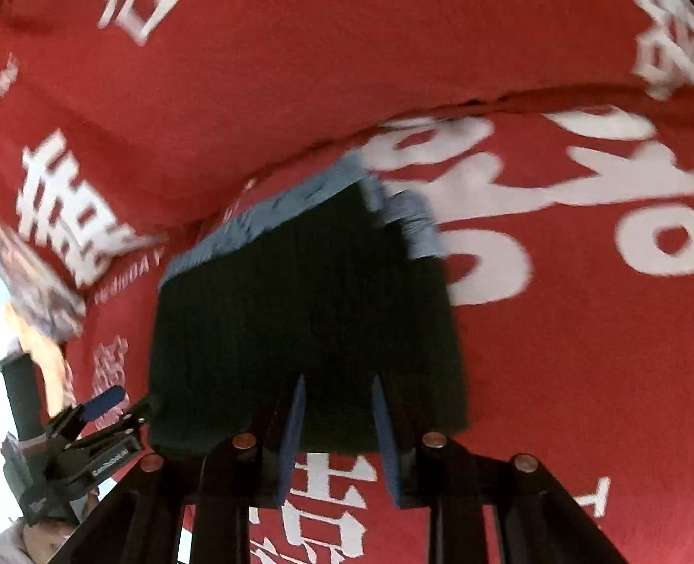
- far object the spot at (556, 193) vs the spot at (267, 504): The spot at (556, 193)
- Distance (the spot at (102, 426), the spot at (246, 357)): 50.1 cm
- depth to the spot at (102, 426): 41.5 cm
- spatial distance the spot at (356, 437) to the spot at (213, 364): 12.7 cm
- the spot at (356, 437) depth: 16.9 cm
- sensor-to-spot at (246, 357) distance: 21.2 cm
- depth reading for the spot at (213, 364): 22.3 cm
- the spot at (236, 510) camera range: 5.1 cm
